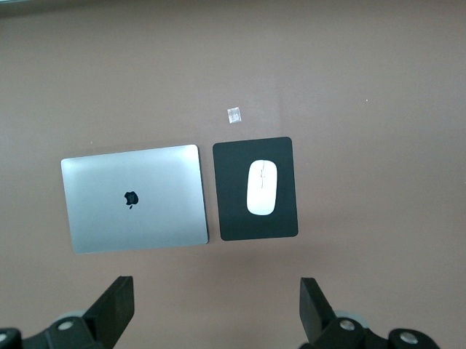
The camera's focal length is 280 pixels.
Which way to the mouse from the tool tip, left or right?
right
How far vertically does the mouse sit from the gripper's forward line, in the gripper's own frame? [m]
0.005 meters up
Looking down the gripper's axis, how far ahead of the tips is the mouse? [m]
approx. 0.417 meters
